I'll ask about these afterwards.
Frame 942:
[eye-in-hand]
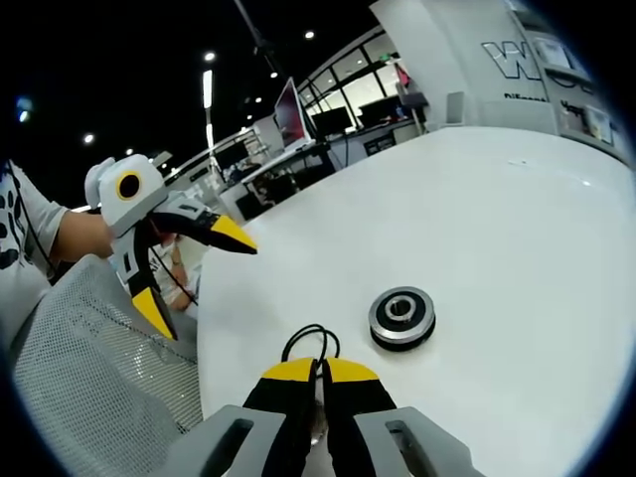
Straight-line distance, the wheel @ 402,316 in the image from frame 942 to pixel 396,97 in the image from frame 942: 2837mm.
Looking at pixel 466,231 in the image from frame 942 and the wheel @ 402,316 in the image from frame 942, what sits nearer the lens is the wheel @ 402,316 in the image from frame 942.
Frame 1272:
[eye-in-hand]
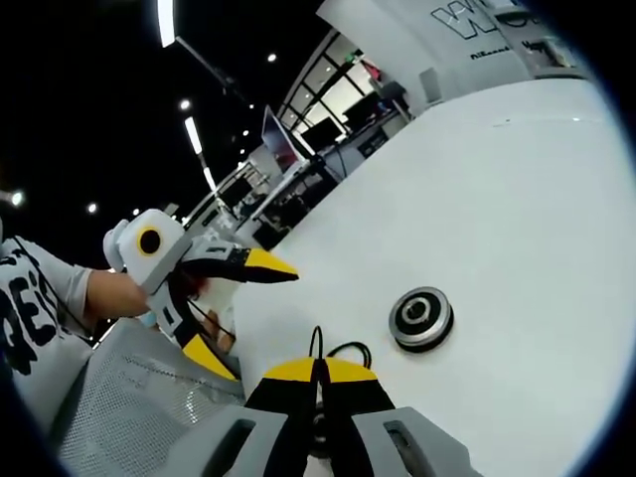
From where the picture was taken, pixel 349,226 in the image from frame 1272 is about 327mm away.
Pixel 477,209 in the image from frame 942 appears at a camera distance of 189mm.
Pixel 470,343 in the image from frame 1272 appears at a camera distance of 92mm.
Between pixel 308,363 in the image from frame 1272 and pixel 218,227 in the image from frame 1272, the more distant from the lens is pixel 218,227 in the image from frame 1272.
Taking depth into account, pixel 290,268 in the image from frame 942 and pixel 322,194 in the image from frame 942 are 249mm apart.
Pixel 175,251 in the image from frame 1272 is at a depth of 176mm.
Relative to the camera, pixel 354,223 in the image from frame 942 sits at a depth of 275mm.
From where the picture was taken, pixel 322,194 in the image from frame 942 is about 442mm away.
